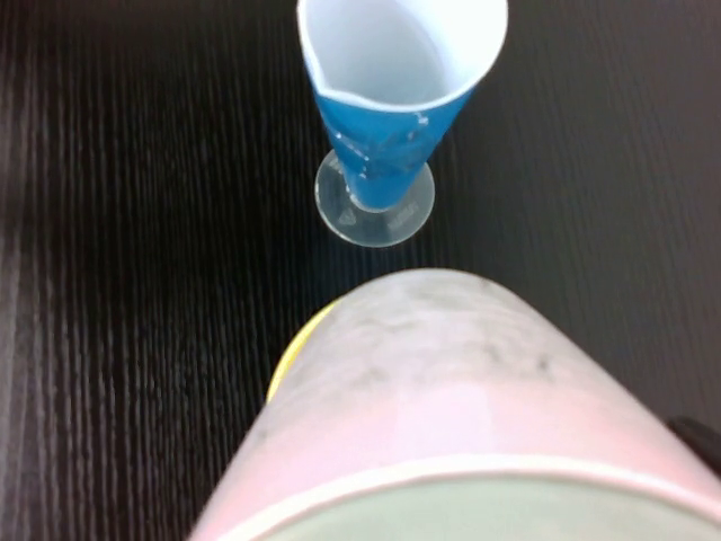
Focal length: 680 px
- Quick one: depth of the point at (554, 186) in centimetres? Digits only.
= 28.8
- What's the camera depth reading for the point at (81, 386) in centimetres? Digits only.
= 26.3
- Judging from the image, how far is the point at (554, 186) from the point at (579, 51) in centimetres? Digits only.
= 6.6
- What's the camera's distance to the point at (484, 275) in centimetres? Digits only.
= 27.8
- please estimate depth for the point at (572, 170)
(in centimetres) Digits only.
= 29.0
- What's the distance from my viewpoint to the point at (579, 51) in centimetres? Digits only.
= 30.4
